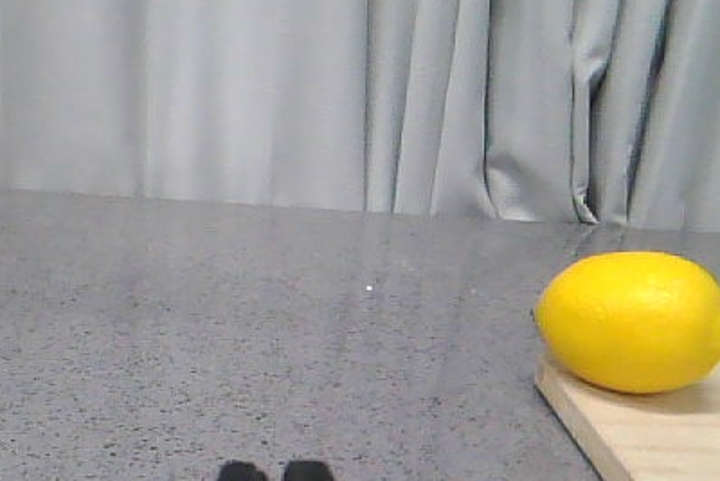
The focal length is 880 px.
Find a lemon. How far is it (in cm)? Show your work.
Position in the image: (638, 321)
Opposite edges: (638, 253), (638, 391)
Size in the image = 391 − 253 = 138 px
Actual size ≈ 6.4 cm
Depth = focal length × actual size ÷ size in the image = 880 × 6.4 ÷ 138 = 40.8 cm
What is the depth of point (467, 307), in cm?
57.8
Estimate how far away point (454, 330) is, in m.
0.540
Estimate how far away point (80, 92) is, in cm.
76.0
